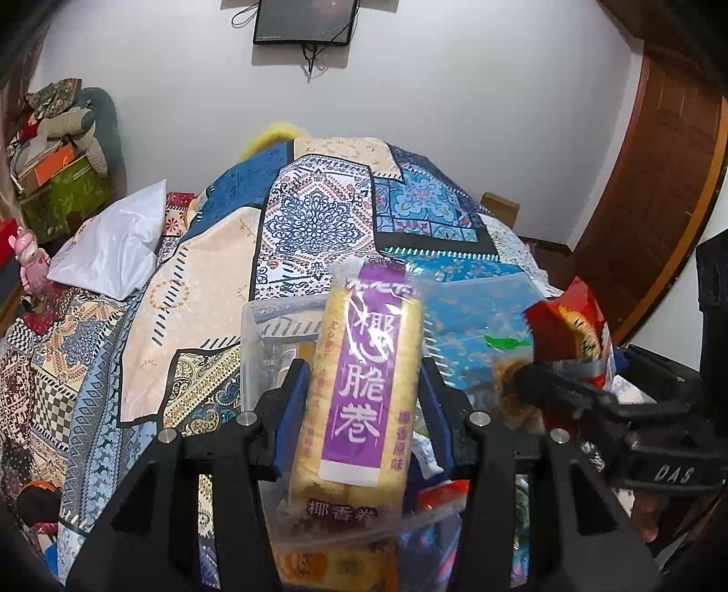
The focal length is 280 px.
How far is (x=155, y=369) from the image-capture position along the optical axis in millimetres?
206

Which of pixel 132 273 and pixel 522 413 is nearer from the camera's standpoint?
pixel 522 413

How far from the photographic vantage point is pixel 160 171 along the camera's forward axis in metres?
1.036

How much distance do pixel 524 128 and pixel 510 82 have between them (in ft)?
0.939

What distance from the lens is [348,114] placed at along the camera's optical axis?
3.497 feet

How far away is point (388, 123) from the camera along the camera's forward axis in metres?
1.117

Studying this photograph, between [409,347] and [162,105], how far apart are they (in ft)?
4.879

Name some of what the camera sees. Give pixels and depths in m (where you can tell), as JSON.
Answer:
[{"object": "white pillow", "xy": [113, 245]}, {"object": "red bag", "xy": [569, 332], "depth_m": 0.126}, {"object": "purple label", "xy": [364, 387], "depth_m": 0.098}, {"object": "patchwork quilt", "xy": [313, 222], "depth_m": 0.396}, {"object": "wooden door", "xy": [656, 172]}, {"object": "clear plastic box", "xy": [254, 355]}]

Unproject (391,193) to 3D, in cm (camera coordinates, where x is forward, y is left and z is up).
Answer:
(45.4, -4.4, 17.1)

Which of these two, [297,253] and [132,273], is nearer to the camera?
[297,253]

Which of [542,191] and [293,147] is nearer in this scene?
[293,147]

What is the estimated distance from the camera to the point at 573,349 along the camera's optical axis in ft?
0.407

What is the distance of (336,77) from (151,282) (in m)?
1.135

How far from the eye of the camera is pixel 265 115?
1.003 meters

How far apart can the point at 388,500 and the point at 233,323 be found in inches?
9.42

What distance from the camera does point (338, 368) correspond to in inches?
3.97

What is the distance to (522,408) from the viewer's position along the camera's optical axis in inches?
6.91

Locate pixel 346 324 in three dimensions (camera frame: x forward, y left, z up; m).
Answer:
(0.108, 0.007, -0.012)
